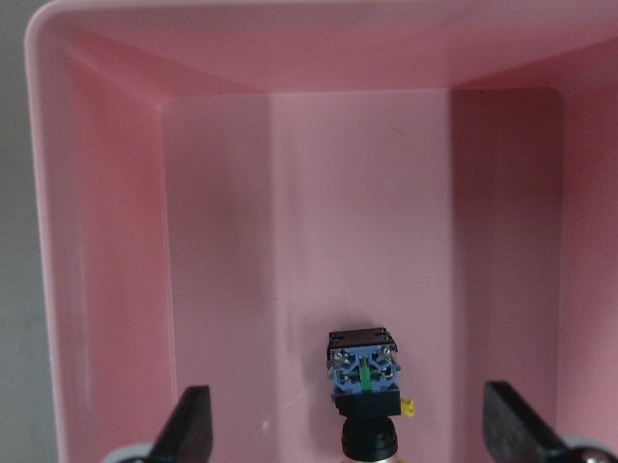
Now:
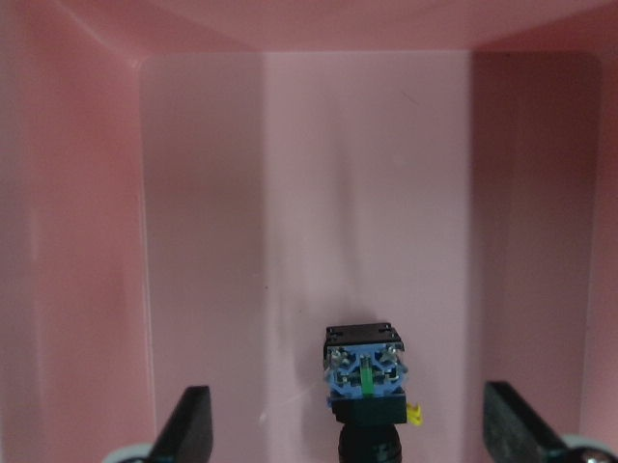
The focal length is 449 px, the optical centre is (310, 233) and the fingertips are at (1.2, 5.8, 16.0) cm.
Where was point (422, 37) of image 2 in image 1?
[406, 79]
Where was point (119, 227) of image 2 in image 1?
[147, 247]
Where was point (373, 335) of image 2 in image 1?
[370, 338]
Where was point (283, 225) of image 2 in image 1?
[288, 243]
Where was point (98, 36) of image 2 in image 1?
[128, 86]
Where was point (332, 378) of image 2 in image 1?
[335, 376]
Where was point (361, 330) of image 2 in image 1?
[360, 334]
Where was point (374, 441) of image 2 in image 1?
[372, 431]
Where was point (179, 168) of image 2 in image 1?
[196, 195]
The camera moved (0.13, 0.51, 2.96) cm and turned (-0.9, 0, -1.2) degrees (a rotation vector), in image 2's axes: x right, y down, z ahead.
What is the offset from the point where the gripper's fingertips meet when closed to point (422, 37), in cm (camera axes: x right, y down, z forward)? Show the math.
Same point in image 1: (406, 79)
Lens distortion: small
Without the rotation = (406, 79) rotated by (0.9, 0, 1.2) degrees = (410, 73)
Parallax in y = 73 - 37 = 36 px
Pixels from centre = 73 - 233 = -160 px
Depth = (focal length × move down - pixels from centre × move ahead) / parallax = (449 × 0.51 - (-160) × 2.96) / 36 = (228.99 - (-473.6)) / 36 = 702.59 / 36 = 19.5 cm
Right of the camera = (x - centre x) × depth / focal length = (422 - 310) × 19.5 / 449 = 4.9 cm
Down from the camera = (y - centre y) × depth / focal length = (37 - 233) × 19.5 / 449 = -8.5 cm
Offset = (right, down, depth) - fingertips = (4.9, -8.5, 19.5) - (1.2, 5.8, 16.0) = (3.7, -14.3, 3.5) cm
Between the fingers? no
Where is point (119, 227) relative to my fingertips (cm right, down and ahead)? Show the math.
Same point in image 1: (147, 247)
Lens distortion: small
Without the rotation = (147, 247) rotated by (0.9, 0, 1.2) degrees = (147, 237)
Parallax in x = 147 - 119 = 28 px
Pixels from centre = 147 - 310 = -163 px
Depth = (focal length × move right - pixels from centre × move ahead) / parallax = (449 × 0.13 - (-163) × 2.96) / 28 = (58.37 - (-482.48)) / 28 = 540.85 / 28 = 19.3 cm
Right of the camera = (x - centre x) × depth / focal length = (119 - 310) × 19.3 / 449 = -8.2 cm
Down from the camera = (y - centre y) × depth / focal length = (227 - 233) × 19.3 / 449 = -0.3 cm
Offset = (right, down, depth) - fingertips = (-8.2, -0.3, 19.3) - (1.2, 5.8, 16.0) = (-9.4, -6.1, 3.3) cm
Between the fingers? no
